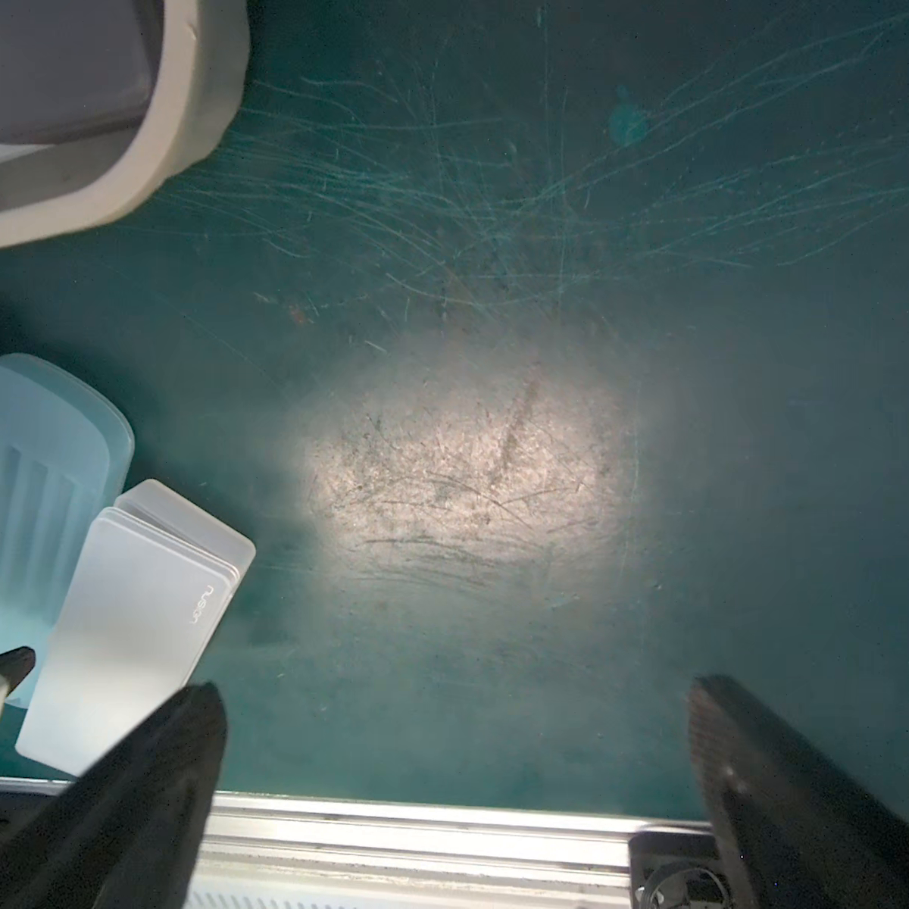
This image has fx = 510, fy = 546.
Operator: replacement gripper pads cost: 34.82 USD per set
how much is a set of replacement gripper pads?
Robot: A set of replacement gripper pads costs 34.82 USD.
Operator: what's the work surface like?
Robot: Dark green, scratched flat surface
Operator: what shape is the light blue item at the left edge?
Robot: Flat with rounded corners and ridges
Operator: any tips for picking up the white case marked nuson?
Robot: Grip it gently across its narrow sides, since it looks smooth and could slip.
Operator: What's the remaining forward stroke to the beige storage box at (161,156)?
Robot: 0.092 m from the fingertips.
